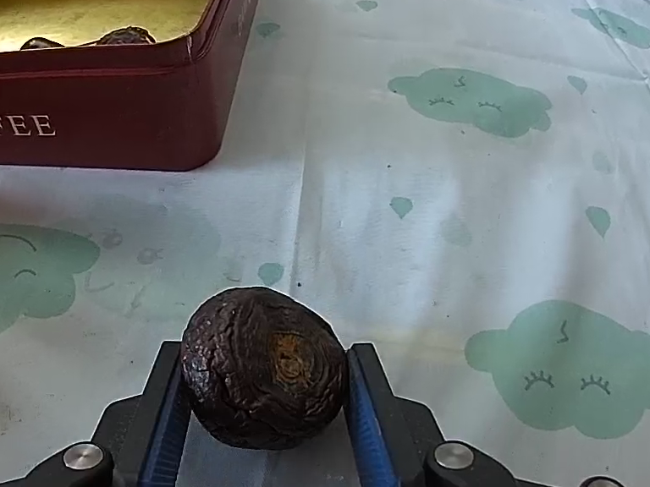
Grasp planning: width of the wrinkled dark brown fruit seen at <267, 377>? About 3.5 centimetres, judging by the image.
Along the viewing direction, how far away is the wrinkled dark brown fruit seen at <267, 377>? Close to 10.2 centimetres.
